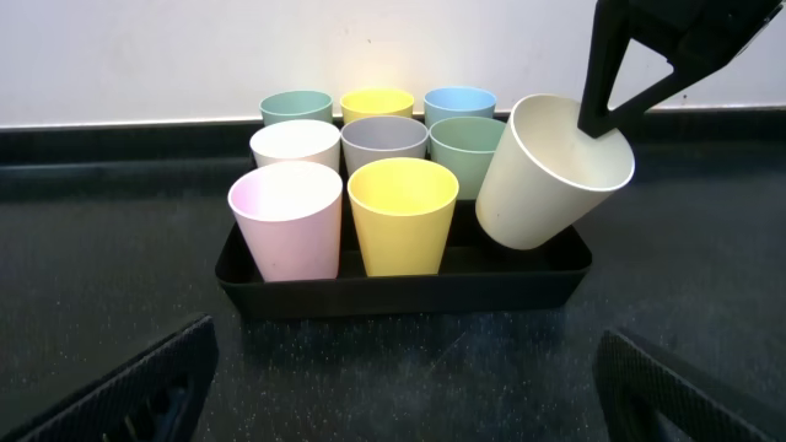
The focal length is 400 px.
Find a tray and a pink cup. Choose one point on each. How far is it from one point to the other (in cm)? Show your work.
Tray: at (405, 289), depth ≈ 26.8 cm
Pink cup: at (286, 221), depth ≈ 23.7 cm
Gap across the image ≈ 8.5 cm
Depth gap = 26.8 - 23.7 = 3.1 cm
Distance = √(gap across the image² + depth gap²) = √(8.5² + 3.1²) = 9.0 cm
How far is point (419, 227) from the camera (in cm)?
24.4
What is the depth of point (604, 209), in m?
0.397
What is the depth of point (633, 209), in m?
0.397
